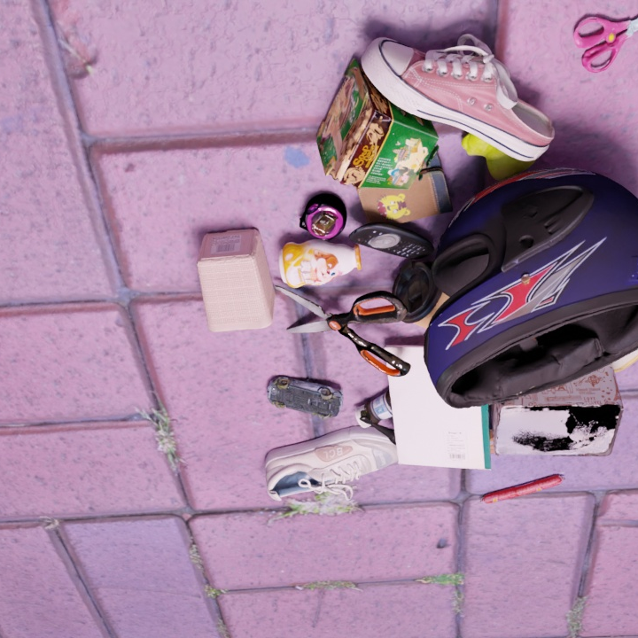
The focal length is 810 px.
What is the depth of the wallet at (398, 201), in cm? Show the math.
Edges: (361, 205), (447, 180)
Actual size across the line of sight ≈ 11.5 cm
Apparent size = √((447 - 361)² + (205 - 180)²) = 90 px
Depth = focal length · actual size / apparent size = 810 · 11.5 / 90 = 103.5 cm
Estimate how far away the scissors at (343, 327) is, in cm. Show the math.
Edges: (280, 285), (400, 375)
Actual size across the line of sight ≈ 21.1 cm
Apparent size = √((400 - 280)² + (375 - 285)²) = 150 px
Depth = focal length · actual size / apparent size = 810 · 21.1 / 150 = 113.9 cm
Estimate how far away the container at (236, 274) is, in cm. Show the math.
Edges: (236, 229), (236, 330)
Actual size across the line of sight ≈ 13.8 cm
Apparent size = 330 - 229 = 101 px
Depth = focal length · actual size / apparent size = 810 · 13.8 / 101 = 110.7 cm
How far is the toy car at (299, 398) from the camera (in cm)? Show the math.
Edges: (266, 389), (341, 402)
Actual size across the line of sight ≈ 12.0 cm
Apparent size = √((341 - 266)² + (402 - 389)²) = 76 px
Depth = focal length · actual size / apparent size = 810 · 12.0 / 76 = 127.9 cm
